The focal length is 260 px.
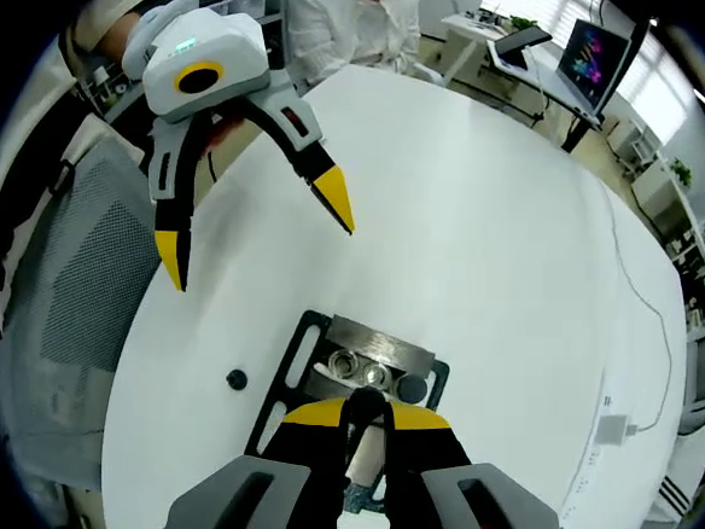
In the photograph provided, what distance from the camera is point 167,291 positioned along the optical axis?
21.6 cm

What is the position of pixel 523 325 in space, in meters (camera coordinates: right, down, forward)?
(0.180, 0.062, 0.221)

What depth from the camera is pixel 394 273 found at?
0.24 meters

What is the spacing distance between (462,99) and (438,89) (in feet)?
0.17

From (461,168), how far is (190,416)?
420mm

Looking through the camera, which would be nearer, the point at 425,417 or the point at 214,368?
the point at 425,417

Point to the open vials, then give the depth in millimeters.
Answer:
(349,362), 158 millimeters

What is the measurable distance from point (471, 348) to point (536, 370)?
90 millimetres

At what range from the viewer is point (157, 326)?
0.658 ft

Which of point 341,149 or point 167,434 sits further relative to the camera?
point 341,149

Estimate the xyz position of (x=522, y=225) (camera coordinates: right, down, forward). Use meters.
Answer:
(0.215, -0.053, 0.273)

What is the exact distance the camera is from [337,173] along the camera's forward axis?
16.2cm

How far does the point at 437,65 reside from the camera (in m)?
1.91

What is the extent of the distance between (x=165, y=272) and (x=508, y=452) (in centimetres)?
40.4

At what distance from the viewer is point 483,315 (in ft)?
0.73

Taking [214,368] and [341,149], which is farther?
[341,149]

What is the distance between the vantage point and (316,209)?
0.26 m

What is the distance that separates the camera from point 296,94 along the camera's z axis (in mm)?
143
